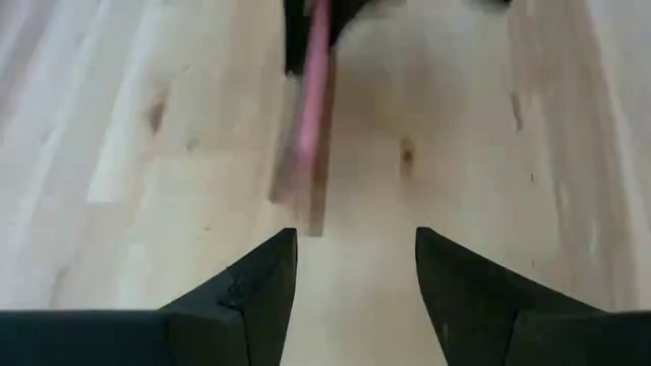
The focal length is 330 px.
How far is the spot at (344, 75) from me, looking through this camera (centimeters)? Leave out the unit. -> 24.1
camera to the spot at (365, 17) distance pls
Use centimeters. Leave out the unit. -> 25.6
How far from the camera would you say the spot at (113, 253) is (centimeters)? Leave out the unit. -> 22.2
Depth estimate for the spot at (307, 19), please. Use centimeters. Leave out the unit. -> 18.2
The spot at (142, 304) to the spot at (113, 253), how far (centimeters)? Leave out the unit. -> 4.3
does the camera sit more than 50 centimeters from the spot at (317, 325) -> nope
